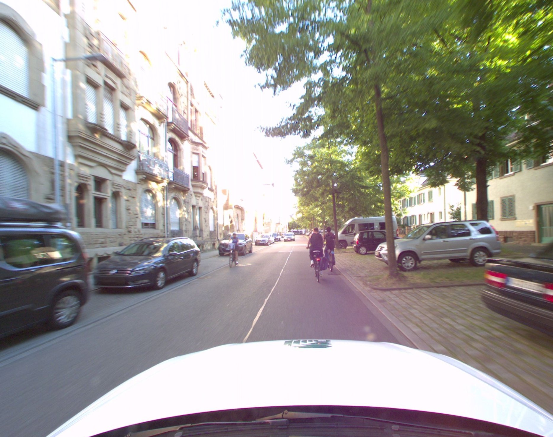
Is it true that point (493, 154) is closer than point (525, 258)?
No

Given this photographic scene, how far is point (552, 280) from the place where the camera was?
2754mm

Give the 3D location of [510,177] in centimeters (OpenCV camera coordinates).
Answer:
(1514, -261, 1720)

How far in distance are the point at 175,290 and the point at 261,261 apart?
7.16m

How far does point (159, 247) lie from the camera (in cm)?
1149

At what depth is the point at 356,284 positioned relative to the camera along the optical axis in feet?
26.5

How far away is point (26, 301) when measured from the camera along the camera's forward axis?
4658 millimetres

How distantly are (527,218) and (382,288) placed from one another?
15206mm

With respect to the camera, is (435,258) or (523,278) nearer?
(523,278)

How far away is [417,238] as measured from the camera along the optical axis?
976cm

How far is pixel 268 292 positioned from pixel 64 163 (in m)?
8.46

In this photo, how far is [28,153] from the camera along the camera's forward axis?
30.7ft

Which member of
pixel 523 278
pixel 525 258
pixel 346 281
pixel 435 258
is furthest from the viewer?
pixel 435 258

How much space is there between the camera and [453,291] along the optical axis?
623 cm

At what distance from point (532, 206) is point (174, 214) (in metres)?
21.9

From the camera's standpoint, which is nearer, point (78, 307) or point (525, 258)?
point (525, 258)

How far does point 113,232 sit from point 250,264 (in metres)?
6.13

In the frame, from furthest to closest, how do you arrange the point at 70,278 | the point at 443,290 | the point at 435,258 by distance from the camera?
1. the point at 435,258
2. the point at 443,290
3. the point at 70,278

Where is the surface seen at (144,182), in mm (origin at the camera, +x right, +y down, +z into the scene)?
(-6696, -1799, 15604)

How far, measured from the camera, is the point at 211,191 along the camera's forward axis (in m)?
26.7

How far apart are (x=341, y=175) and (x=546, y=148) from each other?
1139 cm

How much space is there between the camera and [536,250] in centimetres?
379

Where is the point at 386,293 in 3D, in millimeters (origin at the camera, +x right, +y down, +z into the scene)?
(2636, 1771, 6531)
